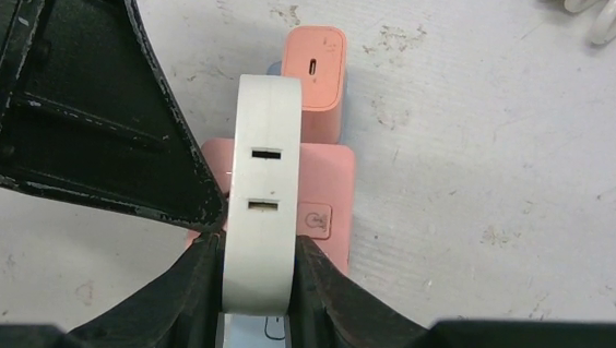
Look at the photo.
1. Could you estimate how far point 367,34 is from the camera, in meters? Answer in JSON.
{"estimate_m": 0.295}
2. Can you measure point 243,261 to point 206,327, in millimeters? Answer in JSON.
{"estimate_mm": 18}
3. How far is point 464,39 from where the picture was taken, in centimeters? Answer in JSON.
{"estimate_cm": 28.9}
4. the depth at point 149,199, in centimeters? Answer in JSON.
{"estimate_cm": 15.0}
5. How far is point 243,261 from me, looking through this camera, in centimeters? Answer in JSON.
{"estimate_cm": 11.4}
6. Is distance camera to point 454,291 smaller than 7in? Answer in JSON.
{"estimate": false}
